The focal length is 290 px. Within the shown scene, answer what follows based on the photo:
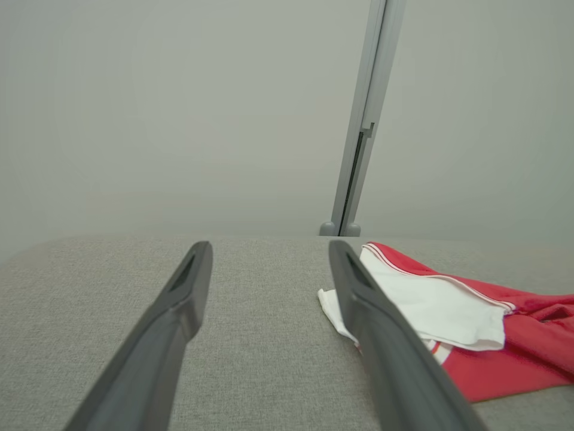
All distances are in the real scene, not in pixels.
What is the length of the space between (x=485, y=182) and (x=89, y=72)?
965 mm

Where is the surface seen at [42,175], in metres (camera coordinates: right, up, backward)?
(-0.566, 0.093, -0.653)

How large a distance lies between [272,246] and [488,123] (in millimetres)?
645

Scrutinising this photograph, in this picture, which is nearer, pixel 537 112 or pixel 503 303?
pixel 503 303

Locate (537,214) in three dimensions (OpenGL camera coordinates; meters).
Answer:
(0.716, 0.003, -0.836)

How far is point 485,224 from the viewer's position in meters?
0.84

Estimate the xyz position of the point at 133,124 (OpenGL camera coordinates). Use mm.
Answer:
(-335, 198, -634)

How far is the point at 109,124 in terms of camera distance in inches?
24.70

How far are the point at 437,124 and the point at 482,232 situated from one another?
0.36 metres

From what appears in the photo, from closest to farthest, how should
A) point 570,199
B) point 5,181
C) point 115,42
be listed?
point 115,42 → point 5,181 → point 570,199

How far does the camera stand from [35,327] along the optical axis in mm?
245

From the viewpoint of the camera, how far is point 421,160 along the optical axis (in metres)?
0.74

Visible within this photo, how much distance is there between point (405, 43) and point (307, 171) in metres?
0.34

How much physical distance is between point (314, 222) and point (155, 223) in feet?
1.35

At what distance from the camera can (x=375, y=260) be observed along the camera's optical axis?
34.0cm

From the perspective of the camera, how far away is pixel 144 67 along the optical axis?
1.940ft

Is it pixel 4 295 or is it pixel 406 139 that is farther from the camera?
pixel 406 139

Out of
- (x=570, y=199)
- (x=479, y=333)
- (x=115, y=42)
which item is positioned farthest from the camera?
(x=570, y=199)

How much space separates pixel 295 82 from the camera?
2.098 ft

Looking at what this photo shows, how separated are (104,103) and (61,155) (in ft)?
0.53

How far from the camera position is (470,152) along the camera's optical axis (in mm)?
742

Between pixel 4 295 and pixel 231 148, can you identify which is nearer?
pixel 4 295

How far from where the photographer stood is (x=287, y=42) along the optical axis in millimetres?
607
